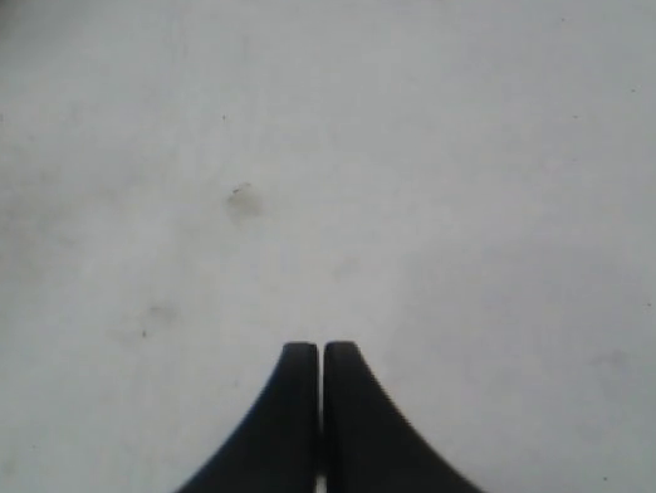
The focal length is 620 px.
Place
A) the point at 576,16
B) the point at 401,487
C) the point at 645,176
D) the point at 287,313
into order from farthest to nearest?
1. the point at 576,16
2. the point at 645,176
3. the point at 287,313
4. the point at 401,487

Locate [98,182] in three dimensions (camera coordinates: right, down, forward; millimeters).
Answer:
(-104, -29, 278)

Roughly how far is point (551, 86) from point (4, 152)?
27.6 cm

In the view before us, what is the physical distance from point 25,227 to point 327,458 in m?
0.21

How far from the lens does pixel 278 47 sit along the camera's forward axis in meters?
0.34

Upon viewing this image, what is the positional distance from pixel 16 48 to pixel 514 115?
27.3 cm

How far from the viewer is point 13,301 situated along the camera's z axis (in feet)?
0.79

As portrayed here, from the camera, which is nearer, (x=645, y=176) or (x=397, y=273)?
(x=397, y=273)

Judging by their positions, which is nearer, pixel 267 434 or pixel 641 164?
pixel 267 434

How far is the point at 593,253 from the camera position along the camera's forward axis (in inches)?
10.11

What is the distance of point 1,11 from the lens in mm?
360

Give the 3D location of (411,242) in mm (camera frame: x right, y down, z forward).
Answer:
(35, -2, 259)

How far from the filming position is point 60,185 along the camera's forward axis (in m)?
0.28

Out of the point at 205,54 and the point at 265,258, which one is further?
the point at 205,54

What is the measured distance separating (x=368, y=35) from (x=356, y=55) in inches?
0.83

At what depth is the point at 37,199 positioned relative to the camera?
271mm

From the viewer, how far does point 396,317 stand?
23.7cm

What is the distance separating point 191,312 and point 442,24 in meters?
0.23

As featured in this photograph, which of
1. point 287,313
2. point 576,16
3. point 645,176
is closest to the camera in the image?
point 287,313

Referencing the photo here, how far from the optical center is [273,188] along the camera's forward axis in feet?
0.91

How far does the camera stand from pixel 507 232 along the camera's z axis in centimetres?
26.3

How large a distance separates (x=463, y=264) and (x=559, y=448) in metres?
0.08

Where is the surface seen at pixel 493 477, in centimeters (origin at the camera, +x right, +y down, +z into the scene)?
(5.3, 7.3, 20.2)
